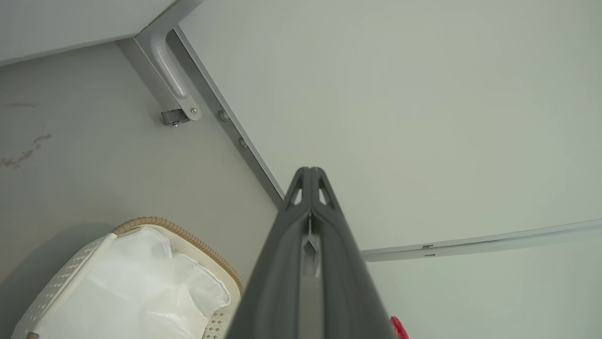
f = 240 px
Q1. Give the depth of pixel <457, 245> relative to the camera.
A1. It's about 80.1 cm away.

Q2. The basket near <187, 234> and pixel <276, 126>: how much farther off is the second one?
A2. by 28.1 cm

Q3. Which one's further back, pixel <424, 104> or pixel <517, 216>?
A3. I'd go with pixel <517, 216>.

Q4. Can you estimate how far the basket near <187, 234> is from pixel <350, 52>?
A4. Best guess: 48.9 cm.

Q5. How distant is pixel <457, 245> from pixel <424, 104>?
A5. approx 55.2 cm

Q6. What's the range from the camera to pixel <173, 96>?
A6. Its depth is about 52.1 cm.

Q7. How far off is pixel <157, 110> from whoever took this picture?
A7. That's 55.3 cm.

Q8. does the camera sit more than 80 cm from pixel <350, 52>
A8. no

